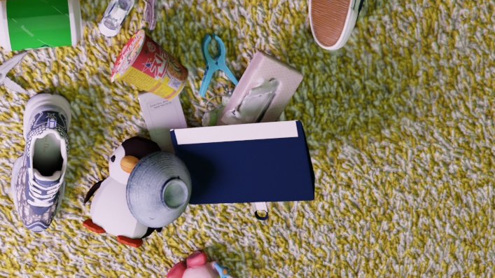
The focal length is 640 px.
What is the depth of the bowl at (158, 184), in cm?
112.9
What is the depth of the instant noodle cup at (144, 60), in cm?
114.2
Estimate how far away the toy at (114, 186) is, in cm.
120.7
